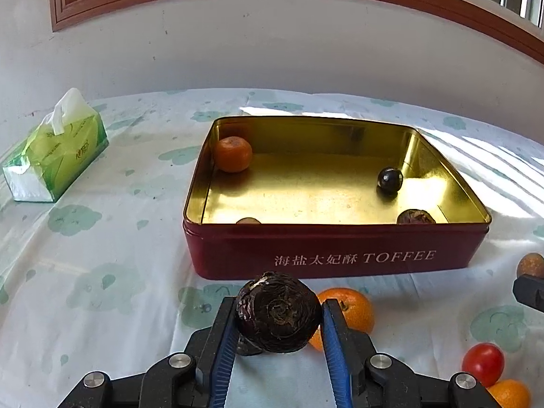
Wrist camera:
**Question:** Should I tell a person facing the camera to turn to their right from the green tissue pack to find the dark round fruit at pixel column 278, row 314?
**Answer:** no

**Question:** Loading items starting from the right side of the image, is the dark round fruit at pixel column 278, row 314 loaded before or after the green tissue pack?
**Answer:** before

**Question:** A shout from the camera bounces off each object. Which of the green tissue pack or the dark round fruit at pixel column 278, row 314 sends its echo back slower?
**Answer:** the green tissue pack

**Question:** Cropping in from just one edge, from which edge, bottom or top, would the green tissue pack survive longer than the dark round fruit at pixel column 278, row 314?
**Answer:** bottom

**Question:** After rotating the image 180 degrees, would the green tissue pack be shown higher than the large orange at pixel column 357, row 307?
**Answer:** no

**Question:** If the camera had to face away from the large orange at pixel column 357, row 307, which way would it rotate, right or left?
**Answer:** left

